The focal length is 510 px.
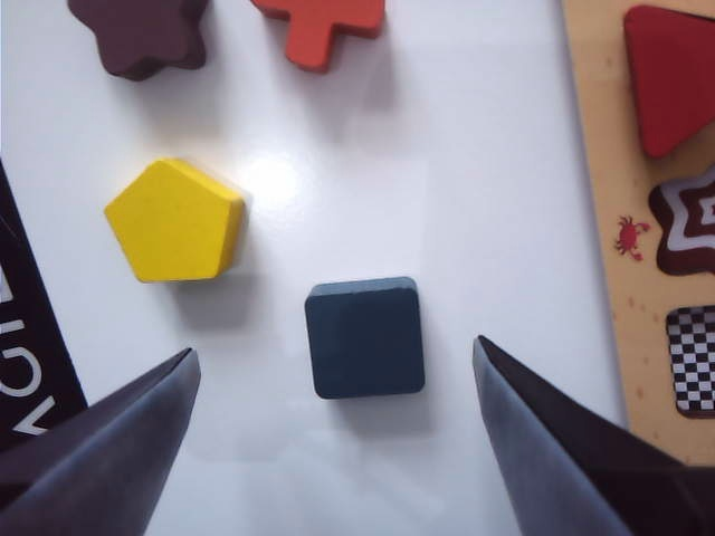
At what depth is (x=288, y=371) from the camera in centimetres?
15.1

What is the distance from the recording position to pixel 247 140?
136 mm

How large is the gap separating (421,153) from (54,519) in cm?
10.8

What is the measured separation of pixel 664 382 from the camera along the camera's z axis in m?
0.141

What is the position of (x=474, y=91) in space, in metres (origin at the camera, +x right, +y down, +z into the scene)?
(0.028, -0.044, 0.129)

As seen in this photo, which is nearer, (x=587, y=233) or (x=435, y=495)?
(x=587, y=233)

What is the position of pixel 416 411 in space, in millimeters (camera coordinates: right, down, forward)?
(16, 44, 152)

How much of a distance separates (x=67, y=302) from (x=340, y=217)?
0.085 metres

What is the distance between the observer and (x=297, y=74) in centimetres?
13.1

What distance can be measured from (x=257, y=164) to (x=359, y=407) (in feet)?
0.251

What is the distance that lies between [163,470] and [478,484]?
0.095 metres

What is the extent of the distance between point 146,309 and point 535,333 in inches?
4.42

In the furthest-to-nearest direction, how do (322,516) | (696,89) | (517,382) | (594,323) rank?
(322,516) → (594,323) → (696,89) → (517,382)

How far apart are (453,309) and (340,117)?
6.1 centimetres

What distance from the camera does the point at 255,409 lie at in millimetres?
155

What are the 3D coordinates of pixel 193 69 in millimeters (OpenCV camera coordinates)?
(-44, -51, 132)

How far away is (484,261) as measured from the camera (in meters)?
0.140

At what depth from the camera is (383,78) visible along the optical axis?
0.426 ft

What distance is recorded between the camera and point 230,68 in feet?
0.432

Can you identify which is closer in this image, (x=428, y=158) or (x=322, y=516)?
(x=428, y=158)

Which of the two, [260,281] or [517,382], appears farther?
[260,281]

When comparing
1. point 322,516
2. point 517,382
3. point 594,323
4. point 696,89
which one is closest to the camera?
point 517,382

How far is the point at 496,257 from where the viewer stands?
13.9 centimetres
